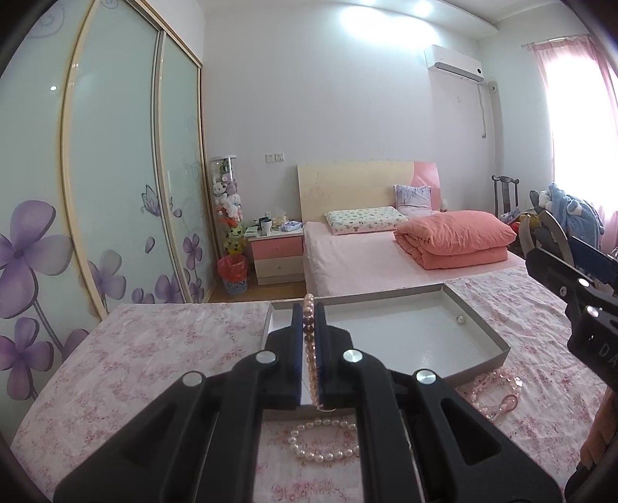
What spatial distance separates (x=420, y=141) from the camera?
7.022ft

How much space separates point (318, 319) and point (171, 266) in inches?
62.38

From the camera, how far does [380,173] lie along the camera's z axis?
2163mm

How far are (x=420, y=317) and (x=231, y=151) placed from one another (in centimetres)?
220.2

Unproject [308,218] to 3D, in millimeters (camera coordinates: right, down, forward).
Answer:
(3, -321, 2229)

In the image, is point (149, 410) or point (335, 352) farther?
point (335, 352)

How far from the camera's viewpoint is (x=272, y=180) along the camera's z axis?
7.138ft

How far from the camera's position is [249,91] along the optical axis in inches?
73.35

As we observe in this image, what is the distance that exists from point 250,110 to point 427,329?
230.5 centimetres

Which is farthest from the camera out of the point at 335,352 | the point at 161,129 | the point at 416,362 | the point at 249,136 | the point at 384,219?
the point at 249,136

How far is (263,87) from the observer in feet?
6.116

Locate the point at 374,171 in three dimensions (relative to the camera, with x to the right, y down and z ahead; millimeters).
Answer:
(648, -785, 2155)

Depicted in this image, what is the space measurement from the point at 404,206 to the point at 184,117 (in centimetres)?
214.3

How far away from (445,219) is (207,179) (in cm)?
204.0

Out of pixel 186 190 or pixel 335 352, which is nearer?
pixel 335 352

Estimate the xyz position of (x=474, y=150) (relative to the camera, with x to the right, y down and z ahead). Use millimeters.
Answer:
(2059, -1260, 2197)

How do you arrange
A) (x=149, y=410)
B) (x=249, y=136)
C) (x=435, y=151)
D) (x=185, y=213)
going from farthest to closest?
(x=435, y=151) > (x=249, y=136) > (x=185, y=213) > (x=149, y=410)

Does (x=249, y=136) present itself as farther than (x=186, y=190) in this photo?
Yes

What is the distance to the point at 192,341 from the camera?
34.6 cm

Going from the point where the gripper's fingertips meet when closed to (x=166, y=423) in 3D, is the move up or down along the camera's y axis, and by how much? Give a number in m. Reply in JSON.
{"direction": "down", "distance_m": 0.016}

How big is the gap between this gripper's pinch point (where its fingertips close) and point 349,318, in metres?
0.278

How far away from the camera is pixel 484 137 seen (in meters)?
2.144

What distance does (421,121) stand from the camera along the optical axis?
206.9 centimetres

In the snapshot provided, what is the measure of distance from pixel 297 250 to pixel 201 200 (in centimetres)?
99.4

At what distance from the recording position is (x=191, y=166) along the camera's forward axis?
1751 millimetres

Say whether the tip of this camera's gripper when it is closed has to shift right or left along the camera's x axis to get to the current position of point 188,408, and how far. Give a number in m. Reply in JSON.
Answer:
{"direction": "left", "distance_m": 0.035}

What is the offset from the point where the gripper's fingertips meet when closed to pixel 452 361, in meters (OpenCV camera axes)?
(0.200, 0.116, 0.127)
